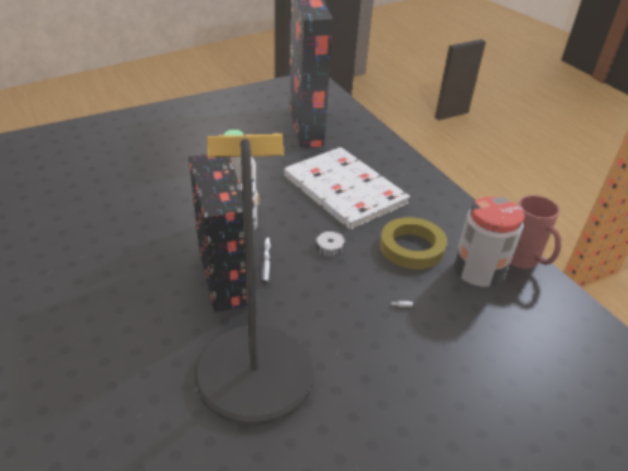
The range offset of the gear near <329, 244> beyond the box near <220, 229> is 8 inches.
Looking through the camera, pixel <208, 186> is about 34 inches away.
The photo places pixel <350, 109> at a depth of 58 inches.
